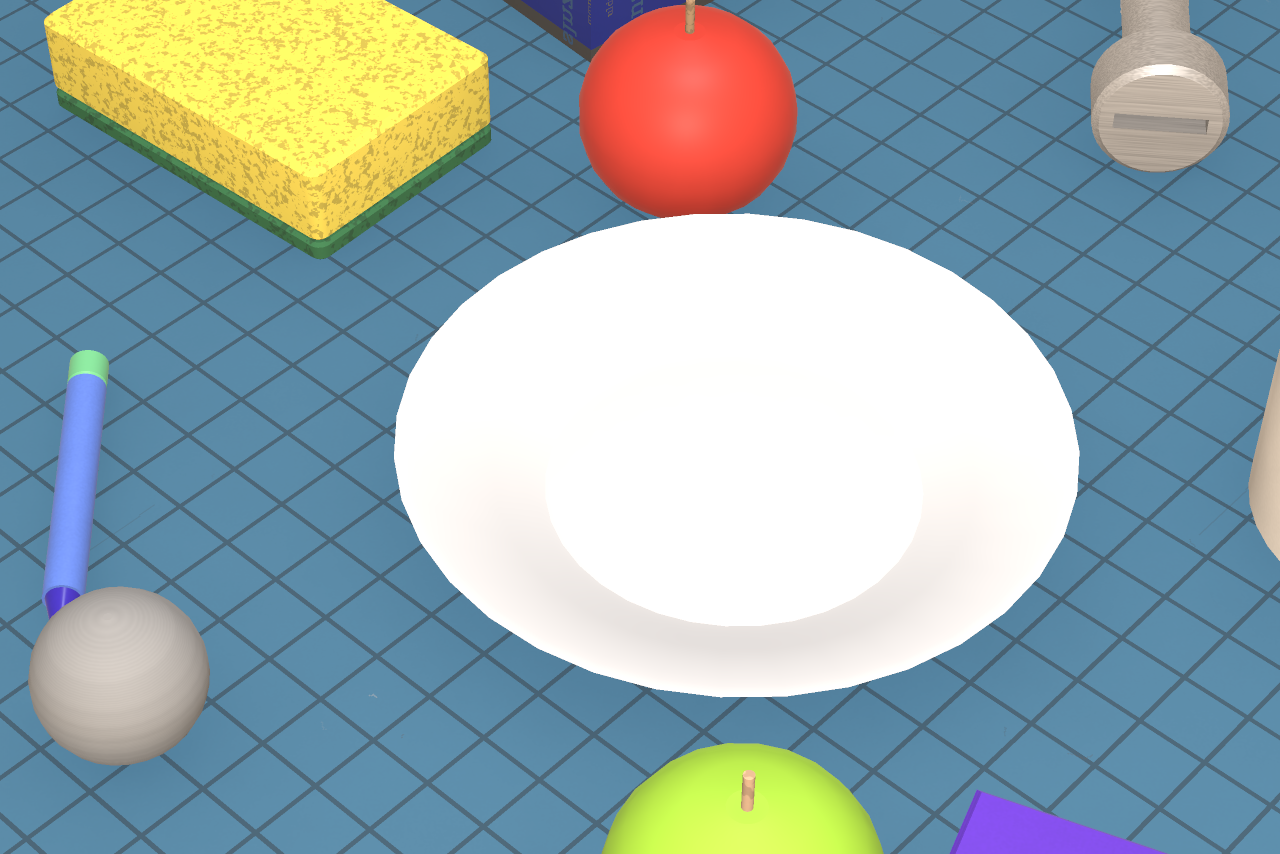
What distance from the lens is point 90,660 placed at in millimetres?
577

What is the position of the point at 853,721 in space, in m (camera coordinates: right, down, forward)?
(0.049, 0.068, 0.614)

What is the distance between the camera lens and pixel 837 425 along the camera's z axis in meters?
0.677

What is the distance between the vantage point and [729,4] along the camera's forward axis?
0.813 meters

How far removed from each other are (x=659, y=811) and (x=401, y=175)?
0.854 feet

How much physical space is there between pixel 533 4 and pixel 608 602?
24.0 centimetres

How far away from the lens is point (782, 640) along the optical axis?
620 millimetres

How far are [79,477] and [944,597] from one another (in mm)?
213

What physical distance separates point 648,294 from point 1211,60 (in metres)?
0.174

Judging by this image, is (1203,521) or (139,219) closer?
(1203,521)

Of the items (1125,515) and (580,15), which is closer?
(1125,515)

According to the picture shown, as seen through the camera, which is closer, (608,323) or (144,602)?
(144,602)

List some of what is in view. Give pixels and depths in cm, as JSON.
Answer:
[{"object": "ball", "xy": [119, 676], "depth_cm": 57.6}, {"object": "pen", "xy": [76, 481], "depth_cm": 65.3}]

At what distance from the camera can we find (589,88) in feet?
2.354

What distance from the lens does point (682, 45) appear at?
27.81 inches

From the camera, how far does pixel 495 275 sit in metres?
0.723

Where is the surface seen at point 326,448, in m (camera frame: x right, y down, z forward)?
(-0.079, 0.005, 0.676)

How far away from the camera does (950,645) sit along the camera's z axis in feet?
1.974
